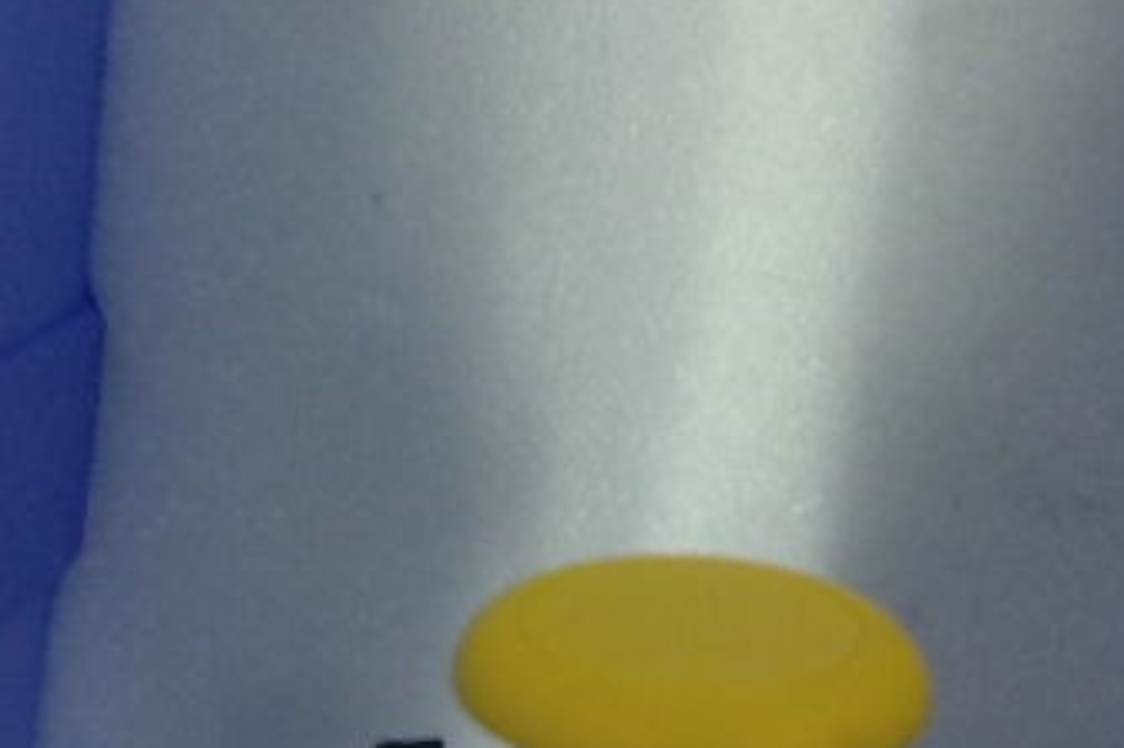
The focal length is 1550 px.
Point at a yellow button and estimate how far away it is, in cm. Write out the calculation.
Pixel: (679, 679)
Opposite edges: (462, 645), (925, 722)
Size in pixels = √((925 − 462)² + (722 − 645)²) = 469 px
True size ≈ 4.4 cm
Depth = focal length × true size ÷ size in pixels = 1550 × 4.4 ÷ 469 = 14.5 cm
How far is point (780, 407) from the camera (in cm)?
20.7
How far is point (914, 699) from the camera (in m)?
0.144
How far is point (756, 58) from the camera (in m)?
0.200
